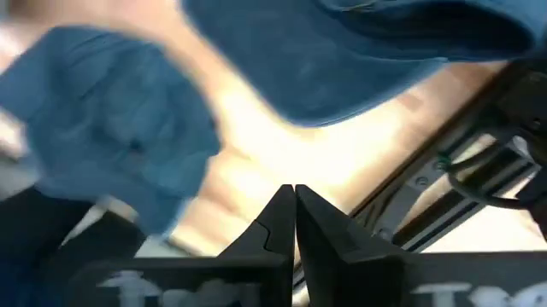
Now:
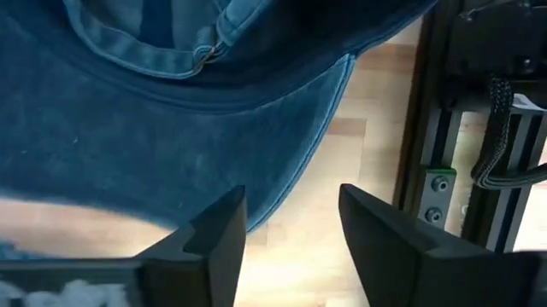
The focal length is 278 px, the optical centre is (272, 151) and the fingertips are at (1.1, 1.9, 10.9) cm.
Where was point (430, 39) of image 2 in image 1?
[502, 77]
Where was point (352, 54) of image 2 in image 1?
[448, 59]
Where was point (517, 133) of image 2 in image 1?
[506, 167]
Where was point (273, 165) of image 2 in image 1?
[350, 97]
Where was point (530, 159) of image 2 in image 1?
[499, 190]
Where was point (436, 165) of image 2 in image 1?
[445, 154]
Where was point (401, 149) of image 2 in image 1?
[430, 134]
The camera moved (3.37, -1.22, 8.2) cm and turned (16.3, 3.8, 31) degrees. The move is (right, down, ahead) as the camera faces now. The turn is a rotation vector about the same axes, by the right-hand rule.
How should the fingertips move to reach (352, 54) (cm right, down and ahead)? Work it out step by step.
Same point in image 1: (448, 59)
Lens distortion: small
Corrected for the turn = (448, 59) rotated by (-16.3, -3.8, -31) degrees = (366, 76)
Shift in y = 76 − 54 = 22 px
Pixels from centre = 76 − 151 = -75 px
Depth = (focal length × move down − pixels from centre × move ahead) / shift = (278 × (-1.22) − (-75) × 8.2) / 22 = (-339.16 − (-615)) / 22 = 275.84 / 22 = 12.5 cm
Right of the camera = (x − centre x) × depth / focal length = (352 − 272) × 12.5 / 278 = 3.6 cm
Down from the camera = (y − centre y) × depth / focal length = (54 − 151) × 12.5 / 278 = -4.4 cm
Offset = (right, down, depth) − fingertips = (3.6, -4.4, 12.5) − (1.1, 1.9, 10.9) = (2.5, -6.3, 1.6) cm
Would the fingertips close on that exact spot? no
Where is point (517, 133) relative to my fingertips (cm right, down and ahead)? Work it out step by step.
Same point in image 1: (506, 167)
Lens distortion: small
Corrected for the turn = (506, 167) rotated by (-16.3, -3.8, -31) degrees = (472, 128)
Shift in x = 472 − 517 = -45 px
Pixels from centre = 472 − 272 = 200 px
Depth = (focal length × move right − pixels from centre × move ahead) / shift = (278 × 3.37 − 200 × 8.2) / (-45) = (936.86 − 1640) / (-45) = -703.14 / (-45) = 15.6 cm
Right of the camera ≈ 14.0 cm
Down from the camera ≈ -1.0 cm
Offset = (right, down, depth) − fingertips = (14.0, -1.0, 15.6) − (1.1, 1.9, 10.9) = (12.9, -2.9, 4.7) cm
Would the fingertips close on that exact spot? no
